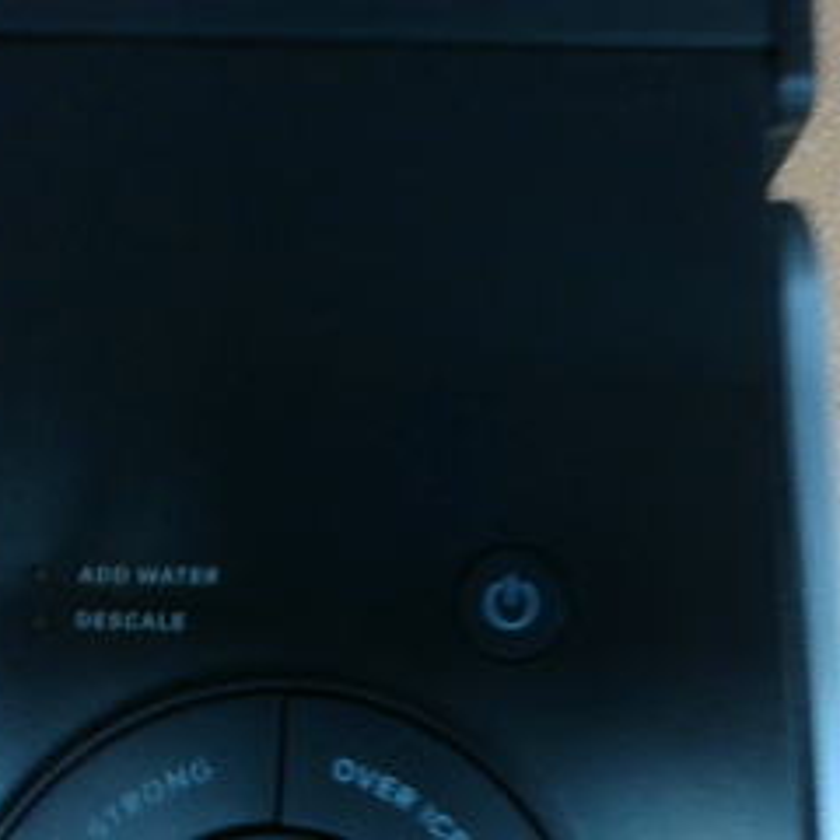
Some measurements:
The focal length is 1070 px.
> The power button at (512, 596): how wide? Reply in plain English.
A gripper closing on the power button at (512, 596) needs an opening of about 1.1 cm.
